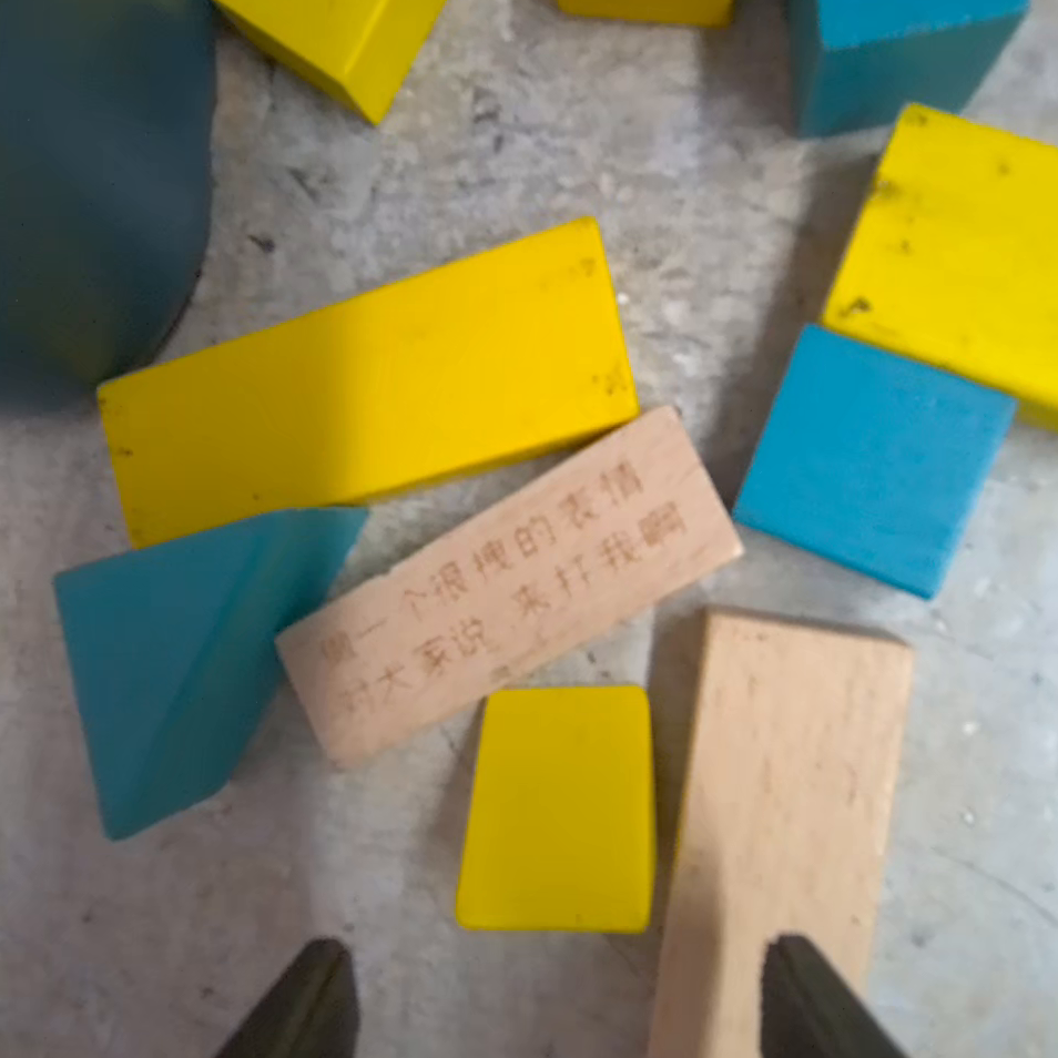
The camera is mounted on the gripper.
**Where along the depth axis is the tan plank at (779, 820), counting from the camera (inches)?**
4.3 inches.

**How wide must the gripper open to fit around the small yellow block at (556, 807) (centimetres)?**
2.9 centimetres.

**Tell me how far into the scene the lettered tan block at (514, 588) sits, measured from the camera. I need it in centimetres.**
11.6 centimetres.

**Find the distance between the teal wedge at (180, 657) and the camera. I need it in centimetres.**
11.0 centimetres.

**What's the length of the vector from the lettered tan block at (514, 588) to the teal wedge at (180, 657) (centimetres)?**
5.0 centimetres.

